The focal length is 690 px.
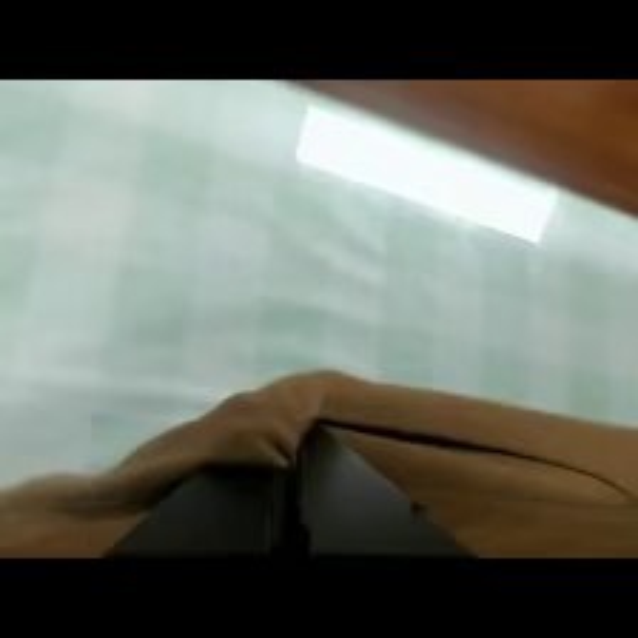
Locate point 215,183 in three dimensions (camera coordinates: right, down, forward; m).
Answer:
(-0.045, -0.080, 0.372)

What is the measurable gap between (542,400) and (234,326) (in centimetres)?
21.9

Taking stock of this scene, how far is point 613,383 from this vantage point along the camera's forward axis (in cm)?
48.5

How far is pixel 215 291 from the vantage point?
35.9cm

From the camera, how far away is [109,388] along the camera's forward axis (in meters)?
0.324

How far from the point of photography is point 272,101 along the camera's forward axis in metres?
0.400

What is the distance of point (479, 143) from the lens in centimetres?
47.0

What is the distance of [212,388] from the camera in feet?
1.138

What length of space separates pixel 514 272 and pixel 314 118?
0.558 feet

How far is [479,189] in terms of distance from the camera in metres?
0.463

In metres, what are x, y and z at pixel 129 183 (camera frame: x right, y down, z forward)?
(-0.086, -0.075, 0.349)

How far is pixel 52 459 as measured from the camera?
0.307 m

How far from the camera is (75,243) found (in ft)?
1.082

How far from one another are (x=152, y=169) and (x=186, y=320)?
8.2cm

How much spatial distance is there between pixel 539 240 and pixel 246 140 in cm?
22.5

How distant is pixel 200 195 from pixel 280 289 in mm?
66

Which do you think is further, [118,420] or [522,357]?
[522,357]

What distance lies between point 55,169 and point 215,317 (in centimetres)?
10.6

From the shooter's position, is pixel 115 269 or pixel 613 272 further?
pixel 613 272

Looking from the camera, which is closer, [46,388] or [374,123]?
[46,388]

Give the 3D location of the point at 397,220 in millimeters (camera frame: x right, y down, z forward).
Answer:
(62, -68, 425)
